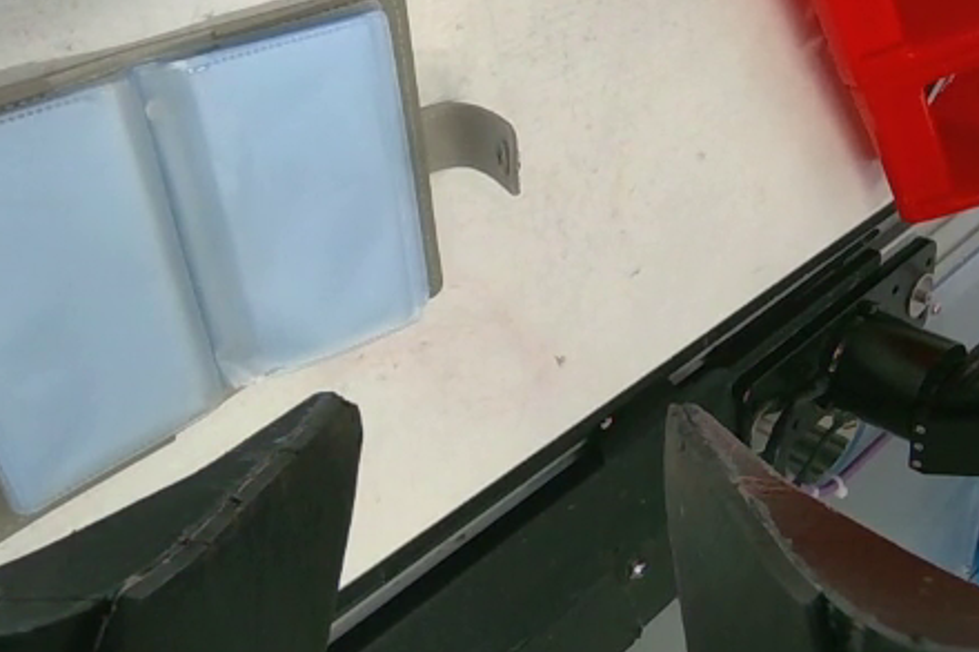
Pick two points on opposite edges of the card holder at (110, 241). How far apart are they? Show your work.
Actual size ≈ 9.8 cm
Opposite edges: (85, 58), (255, 378)
Size in the image = √((255 - 85)² + (378 - 58)²) = 362 px
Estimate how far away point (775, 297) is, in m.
0.505
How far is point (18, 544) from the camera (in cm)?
26.0
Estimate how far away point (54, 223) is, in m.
0.225
